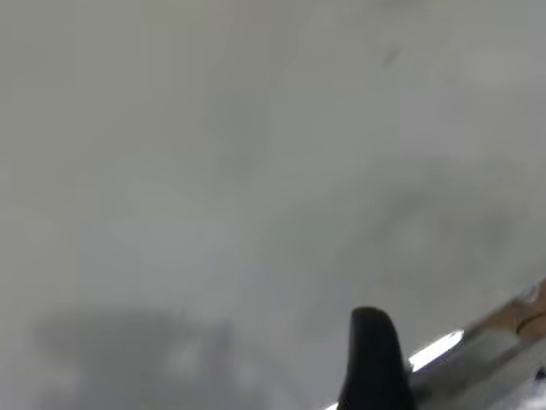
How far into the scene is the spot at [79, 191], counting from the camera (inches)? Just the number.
18.6
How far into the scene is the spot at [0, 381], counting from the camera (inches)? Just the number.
17.2
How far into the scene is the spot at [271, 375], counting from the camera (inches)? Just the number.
18.9
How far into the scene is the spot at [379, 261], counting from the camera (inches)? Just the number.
20.3
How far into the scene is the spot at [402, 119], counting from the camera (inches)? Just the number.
21.4
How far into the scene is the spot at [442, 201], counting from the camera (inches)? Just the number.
21.1
